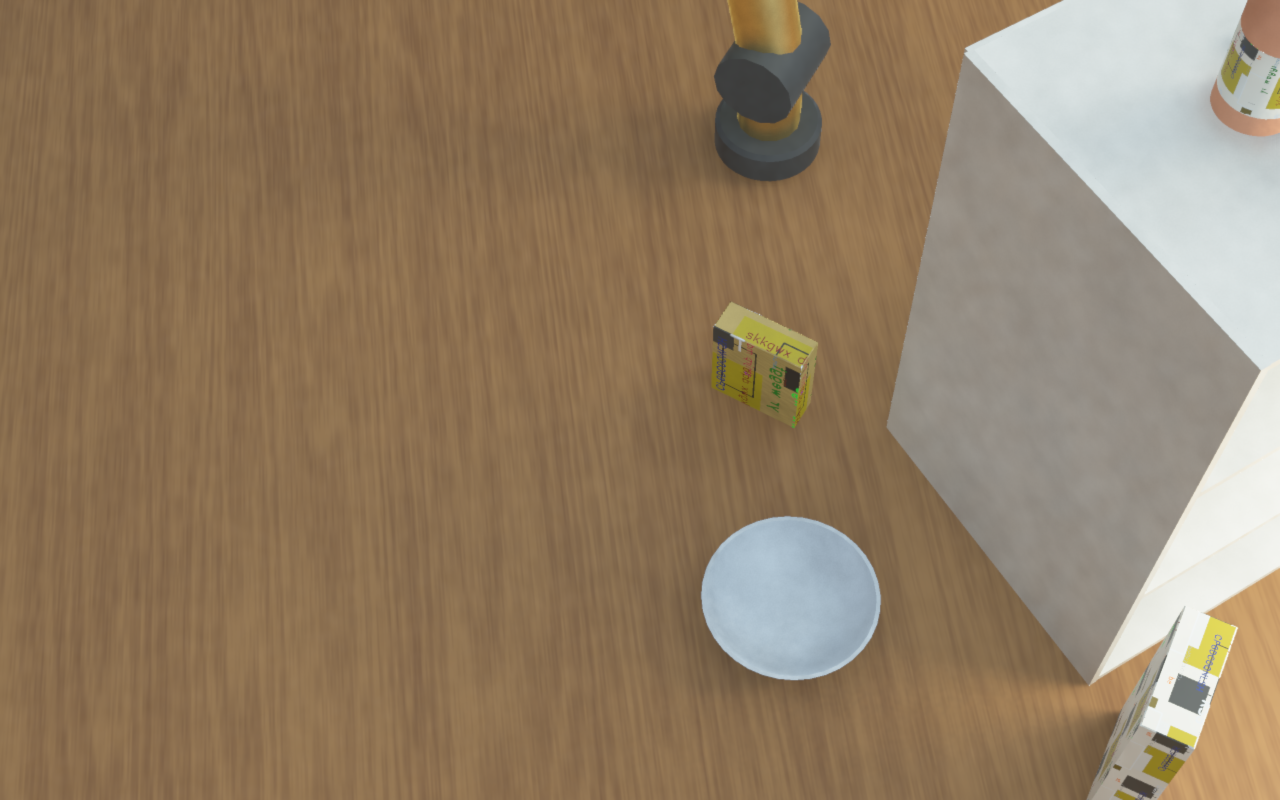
Between the bowl at (790, 598) and the box at (1165, 710), the distance is 1 foot.
The image puts the box at (1165, 710) at a depth of 3 feet.
The distance from the camera to the bowl at (790, 598) comes out to 4 feet.
